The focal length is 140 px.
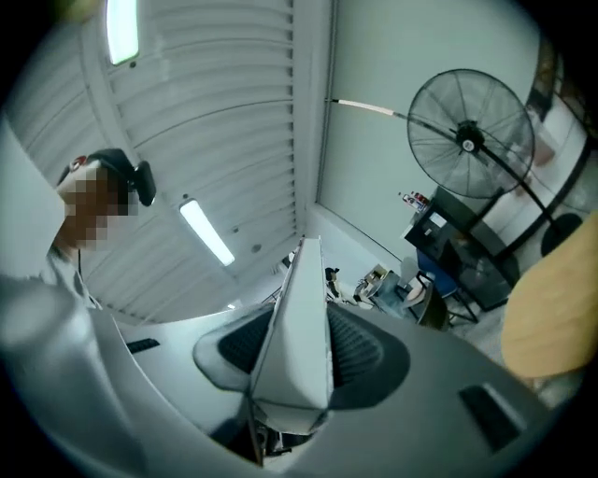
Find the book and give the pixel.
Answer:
(301, 328)

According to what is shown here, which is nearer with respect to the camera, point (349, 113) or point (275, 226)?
point (349, 113)

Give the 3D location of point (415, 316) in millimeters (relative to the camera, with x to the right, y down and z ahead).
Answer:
(1417, 1028, 1338)

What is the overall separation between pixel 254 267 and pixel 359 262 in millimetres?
2100

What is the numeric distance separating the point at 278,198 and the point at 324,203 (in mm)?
844

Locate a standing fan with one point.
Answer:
(472, 135)

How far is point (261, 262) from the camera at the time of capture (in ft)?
9.740

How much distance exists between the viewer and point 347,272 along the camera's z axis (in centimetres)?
277.5

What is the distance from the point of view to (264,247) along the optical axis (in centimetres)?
297.8

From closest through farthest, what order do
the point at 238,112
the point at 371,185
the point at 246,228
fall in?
the point at 238,112, the point at 371,185, the point at 246,228

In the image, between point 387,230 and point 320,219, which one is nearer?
point 387,230

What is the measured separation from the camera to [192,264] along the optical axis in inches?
71.08

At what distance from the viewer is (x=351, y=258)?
2.430 meters

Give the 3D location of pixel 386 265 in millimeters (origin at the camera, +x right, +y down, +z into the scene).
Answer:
(1242, 465, 1882)

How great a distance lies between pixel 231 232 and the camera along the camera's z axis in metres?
2.152

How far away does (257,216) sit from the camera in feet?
7.751

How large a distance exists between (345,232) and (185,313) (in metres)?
3.425

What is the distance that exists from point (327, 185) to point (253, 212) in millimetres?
1325

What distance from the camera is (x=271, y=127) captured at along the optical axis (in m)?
1.630
